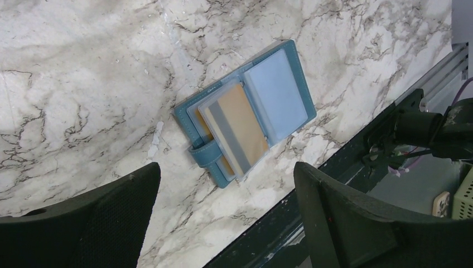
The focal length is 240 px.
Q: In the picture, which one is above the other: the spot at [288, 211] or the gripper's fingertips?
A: the gripper's fingertips
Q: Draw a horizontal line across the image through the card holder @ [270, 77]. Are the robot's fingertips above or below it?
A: below
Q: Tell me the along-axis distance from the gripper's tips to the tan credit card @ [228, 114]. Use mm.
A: ~90 millimetres
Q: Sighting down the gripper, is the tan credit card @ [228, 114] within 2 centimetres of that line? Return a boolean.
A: false
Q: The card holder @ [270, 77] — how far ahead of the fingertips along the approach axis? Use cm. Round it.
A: ~14 centimetres
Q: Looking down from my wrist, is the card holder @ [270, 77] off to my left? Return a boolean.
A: false
